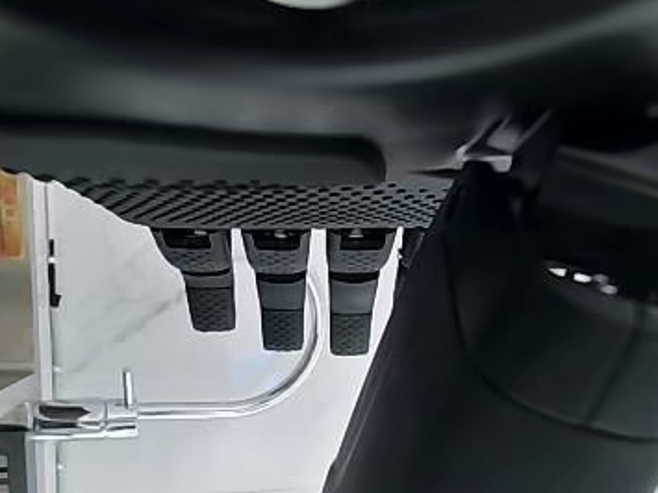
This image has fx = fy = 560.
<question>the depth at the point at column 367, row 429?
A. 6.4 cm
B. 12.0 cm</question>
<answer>A. 6.4 cm</answer>
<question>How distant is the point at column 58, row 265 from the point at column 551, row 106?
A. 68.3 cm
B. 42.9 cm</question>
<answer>A. 68.3 cm</answer>
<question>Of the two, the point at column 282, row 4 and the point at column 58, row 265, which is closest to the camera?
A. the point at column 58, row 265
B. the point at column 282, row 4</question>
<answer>B. the point at column 282, row 4</answer>
